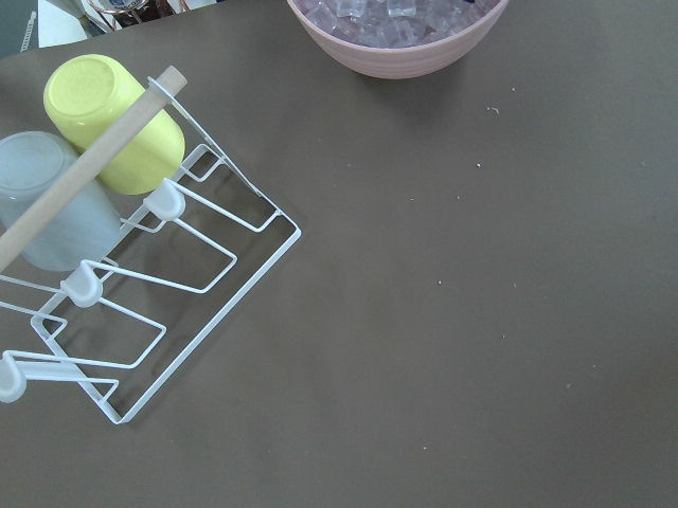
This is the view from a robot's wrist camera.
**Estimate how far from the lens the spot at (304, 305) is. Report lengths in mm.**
427 mm

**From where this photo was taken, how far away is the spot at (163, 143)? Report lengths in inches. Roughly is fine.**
14 in

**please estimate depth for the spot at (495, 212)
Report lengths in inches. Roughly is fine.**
17 in

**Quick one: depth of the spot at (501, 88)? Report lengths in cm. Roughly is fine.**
45 cm

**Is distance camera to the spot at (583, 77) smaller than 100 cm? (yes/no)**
yes

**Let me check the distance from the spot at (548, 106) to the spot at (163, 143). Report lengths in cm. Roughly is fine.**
33 cm

